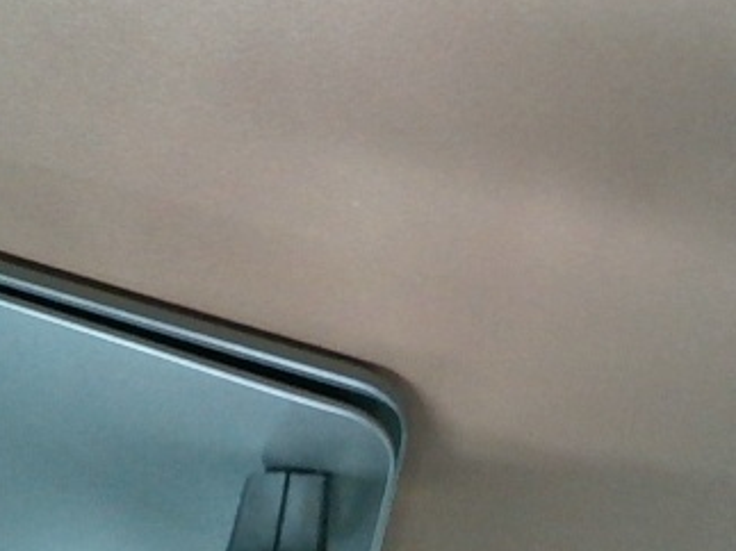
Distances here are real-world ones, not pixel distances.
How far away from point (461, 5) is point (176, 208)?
64 mm

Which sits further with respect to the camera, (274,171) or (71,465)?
(71,465)

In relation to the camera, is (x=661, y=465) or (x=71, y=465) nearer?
(x=661, y=465)

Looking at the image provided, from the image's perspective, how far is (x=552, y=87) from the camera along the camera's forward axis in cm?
13.6

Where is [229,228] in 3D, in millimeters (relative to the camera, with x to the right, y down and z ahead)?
(-25, -9, 160)

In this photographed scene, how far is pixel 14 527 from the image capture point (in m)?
0.191

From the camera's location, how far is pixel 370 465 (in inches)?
6.32

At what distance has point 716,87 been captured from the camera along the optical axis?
0.429ft

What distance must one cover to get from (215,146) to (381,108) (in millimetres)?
31

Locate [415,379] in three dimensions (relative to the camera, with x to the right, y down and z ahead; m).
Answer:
(0.009, 0.019, 0.164)

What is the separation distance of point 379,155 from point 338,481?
0.060 meters

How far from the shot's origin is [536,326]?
154 mm

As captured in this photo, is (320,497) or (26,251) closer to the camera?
(320,497)

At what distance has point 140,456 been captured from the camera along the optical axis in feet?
0.572

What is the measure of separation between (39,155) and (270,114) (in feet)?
0.156

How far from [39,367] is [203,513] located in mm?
43

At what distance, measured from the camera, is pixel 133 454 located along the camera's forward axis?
6.87 inches

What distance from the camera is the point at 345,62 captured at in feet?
0.466

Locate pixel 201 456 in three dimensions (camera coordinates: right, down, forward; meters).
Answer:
(-0.032, 0.034, 0.170)

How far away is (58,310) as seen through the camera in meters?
0.170

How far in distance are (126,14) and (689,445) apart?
0.123 meters
